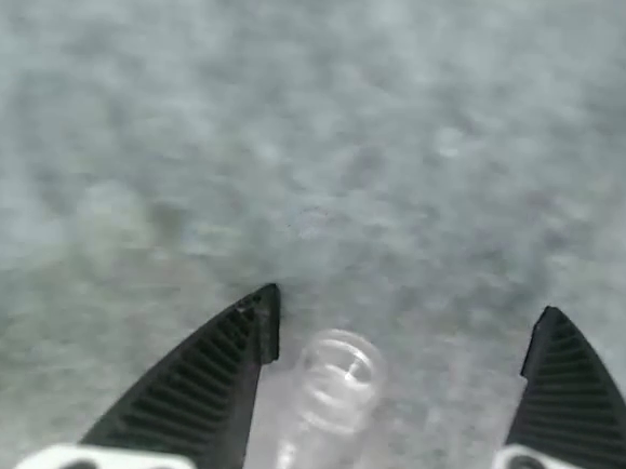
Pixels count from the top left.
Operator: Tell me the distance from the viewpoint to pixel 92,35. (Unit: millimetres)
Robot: Seen from the camera, pixel 92,35 lies at a depth of 100 millimetres.
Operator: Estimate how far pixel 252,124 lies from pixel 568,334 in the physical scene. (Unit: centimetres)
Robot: Measured point to point, pixel 568,334 and pixel 252,124 are 8.5 centimetres apart.
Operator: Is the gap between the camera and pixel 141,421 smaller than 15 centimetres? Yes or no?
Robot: Yes
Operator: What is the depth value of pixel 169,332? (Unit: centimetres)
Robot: The range from the camera to pixel 169,332 is 13.7 centimetres.
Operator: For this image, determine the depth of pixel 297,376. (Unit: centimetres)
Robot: Seen from the camera, pixel 297,376 lies at a depth of 14.2 centimetres.
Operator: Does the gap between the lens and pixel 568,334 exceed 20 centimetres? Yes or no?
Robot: No
